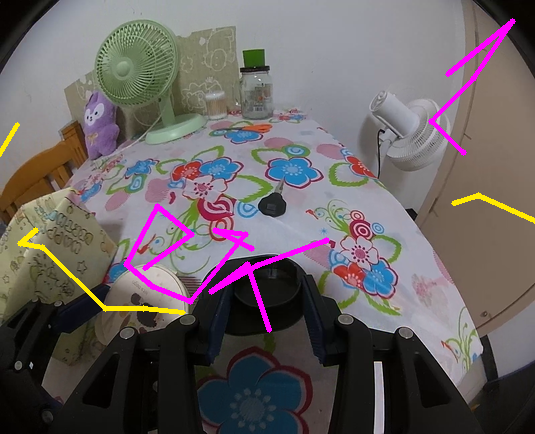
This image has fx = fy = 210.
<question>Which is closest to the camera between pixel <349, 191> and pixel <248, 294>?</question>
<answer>That would be pixel <248, 294>.</answer>
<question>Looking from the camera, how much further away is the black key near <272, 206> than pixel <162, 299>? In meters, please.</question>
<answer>The gap is 0.116 meters.</answer>
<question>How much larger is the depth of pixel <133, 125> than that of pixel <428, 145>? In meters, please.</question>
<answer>Depth difference is 0.083 meters.</answer>
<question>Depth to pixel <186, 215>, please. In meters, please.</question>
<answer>0.231 meters.</answer>
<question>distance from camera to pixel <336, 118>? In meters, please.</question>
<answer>Its depth is about 0.624 meters.</answer>
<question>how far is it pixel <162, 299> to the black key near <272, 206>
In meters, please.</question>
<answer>Best guess: 0.154 meters.</answer>
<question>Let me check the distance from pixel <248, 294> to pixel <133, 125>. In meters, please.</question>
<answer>About 0.671 meters.</answer>
